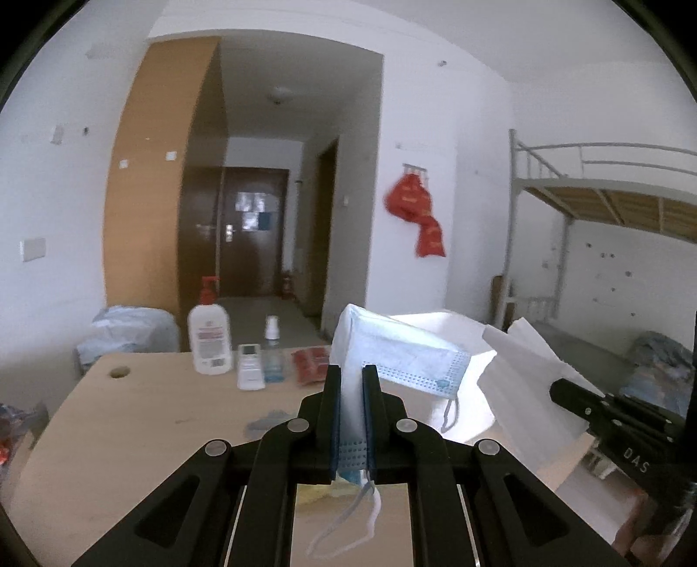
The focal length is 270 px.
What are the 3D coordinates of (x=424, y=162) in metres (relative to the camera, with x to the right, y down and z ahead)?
(0.556, -1.052, 1.748)

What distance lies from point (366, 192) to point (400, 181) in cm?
26.1

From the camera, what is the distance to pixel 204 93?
126.6 centimetres

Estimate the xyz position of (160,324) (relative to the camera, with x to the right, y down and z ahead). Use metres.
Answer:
(-1.108, 0.125, 1.277)

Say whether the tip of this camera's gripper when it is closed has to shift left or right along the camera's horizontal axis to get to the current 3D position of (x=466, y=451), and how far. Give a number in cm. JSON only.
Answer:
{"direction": "right", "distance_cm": 3.6}

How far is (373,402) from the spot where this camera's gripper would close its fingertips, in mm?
40

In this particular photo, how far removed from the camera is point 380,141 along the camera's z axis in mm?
1596

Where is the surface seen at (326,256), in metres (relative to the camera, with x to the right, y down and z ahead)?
(-0.258, -0.493, 2.811)

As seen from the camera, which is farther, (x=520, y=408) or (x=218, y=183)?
(x=218, y=183)

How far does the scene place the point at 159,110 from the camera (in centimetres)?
105.8

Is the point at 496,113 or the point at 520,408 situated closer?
the point at 520,408

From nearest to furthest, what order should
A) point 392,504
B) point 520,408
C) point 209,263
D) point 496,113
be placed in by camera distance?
point 520,408
point 392,504
point 496,113
point 209,263

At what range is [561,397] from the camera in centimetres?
14.6

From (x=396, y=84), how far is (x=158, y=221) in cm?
192.1

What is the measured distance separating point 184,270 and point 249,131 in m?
2.728

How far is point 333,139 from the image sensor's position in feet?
7.998

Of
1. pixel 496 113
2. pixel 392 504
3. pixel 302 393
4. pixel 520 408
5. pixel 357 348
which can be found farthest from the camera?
pixel 496 113

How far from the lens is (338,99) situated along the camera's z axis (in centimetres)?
227.7

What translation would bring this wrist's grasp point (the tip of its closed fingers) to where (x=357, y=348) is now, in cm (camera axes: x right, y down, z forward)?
(0.4, -1.1, 1.2)

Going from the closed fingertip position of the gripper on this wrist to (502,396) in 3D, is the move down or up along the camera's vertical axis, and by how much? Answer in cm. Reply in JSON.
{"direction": "down", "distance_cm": 4.6}

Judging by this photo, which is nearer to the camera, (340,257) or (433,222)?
(433,222)

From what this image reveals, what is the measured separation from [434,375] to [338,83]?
2.789 m

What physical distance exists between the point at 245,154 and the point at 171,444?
4237 millimetres

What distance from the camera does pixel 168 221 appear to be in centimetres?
132.3

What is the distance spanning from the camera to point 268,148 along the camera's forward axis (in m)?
3.541

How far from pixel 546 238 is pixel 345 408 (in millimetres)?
2644

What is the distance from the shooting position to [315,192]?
3.007m
